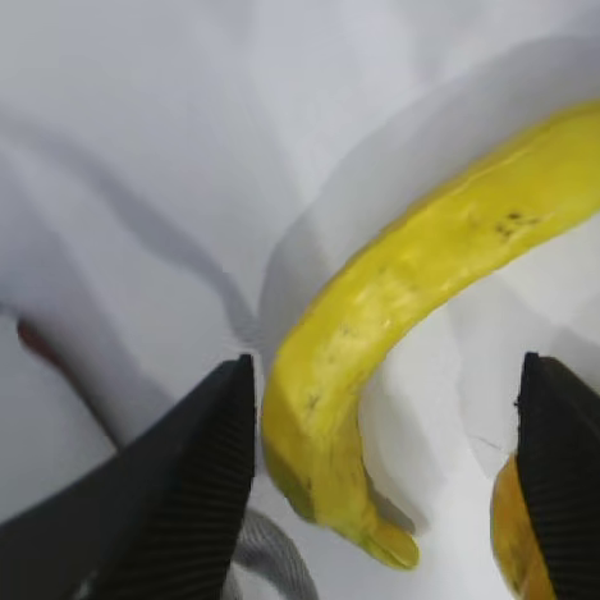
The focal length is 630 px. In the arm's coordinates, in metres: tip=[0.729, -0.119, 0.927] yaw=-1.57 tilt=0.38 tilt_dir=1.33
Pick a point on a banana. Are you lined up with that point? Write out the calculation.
Banana: pixel (452, 256)
Spot straight below the gripper: (469, 274)
Error right in the picture ≈ -0.005 m
Error up in the picture ≈ 0.006 m
Picture right, in the arm's axes = (cos(yaw), sin(yaw)) = (cos(-1.57), sin(-1.57)) = (0.001, -1.000)
Picture up, in the arm's axes = (-sin(yaw), cos(yaw)) = (1.000, 0.001)
Move = error right * picture right + error up * picture up = -0.005 * (0.001, -1.000) + 0.006 * (1.000, 0.001) = (0.006, 0.005) m
New position = tip + move = (0.729, -0.119) + (0.006, 0.005) = (0.735, -0.114) m
Distance to move = sqrt(0.006^2 + 0.005^2) = 0.008 m
Lined up (within 0.02 m)? 0.008 < 0.02, so yes
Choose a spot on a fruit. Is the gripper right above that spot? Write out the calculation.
Fruit: pixel (509, 535)
Spot straight below the gripper: (469, 274)
Error right in the picture ≈ 0.020 m
Error up in the picture ≈ -0.075 m
Picture right, in the arm's axes = (cos(yaw), sin(yaw)) = (cos(-1.57), sin(-1.57)) = (0.001, -1.000)
Picture up, in the arm's axes = (-sin(yaw), cos(yaw)) = (1.000, 0.001)
Move = error right * picture right + error up * picture up = 0.020 * (0.001, -1.000) + (-0.075) * (1.000, 0.001) = (-0.075, -0.020) m
New position = tip + move = (0.729, -0.119) + (-0.075, -0.020) = (0.654, -0.139) m
Distance to move = sqrt((-0.075)^2 + (-0.020)^2) = 0.078 m
Lined up (within 0.02 m)? 0.078 >= 0.02, so no
